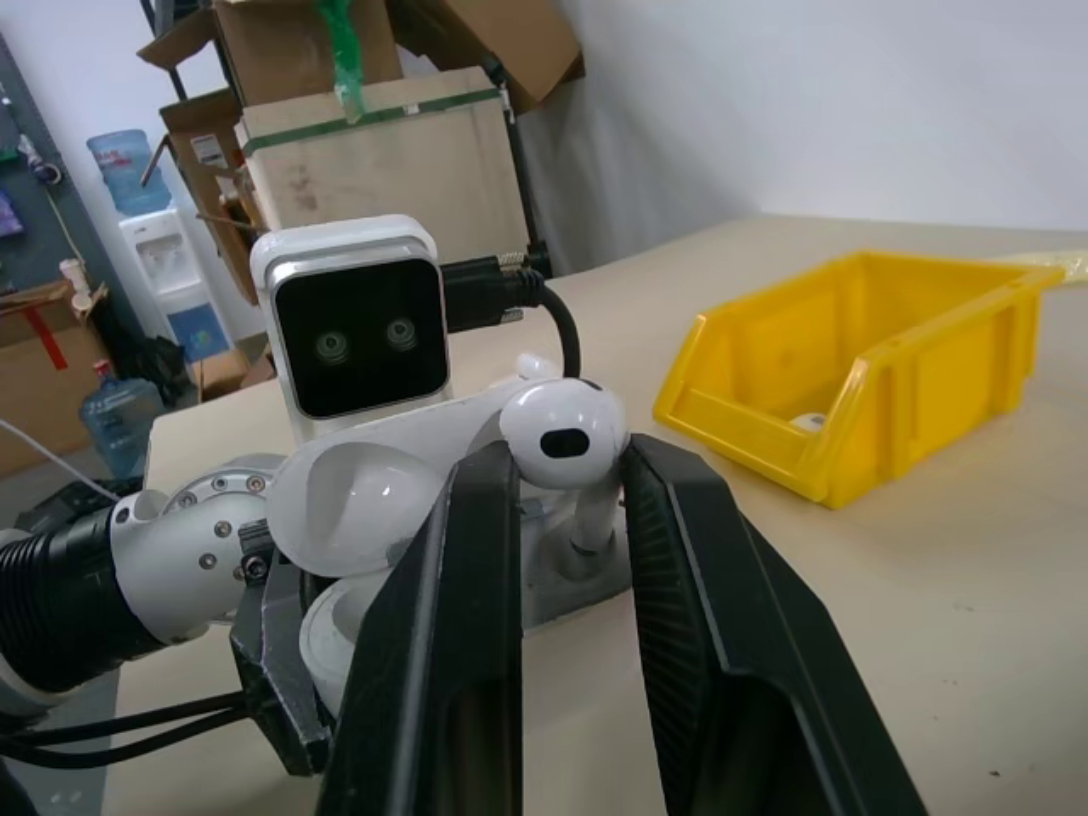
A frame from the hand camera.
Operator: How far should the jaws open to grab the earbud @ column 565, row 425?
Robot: 0.018 m, roughly.
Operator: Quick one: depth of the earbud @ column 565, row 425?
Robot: Approximately 0.096 m.
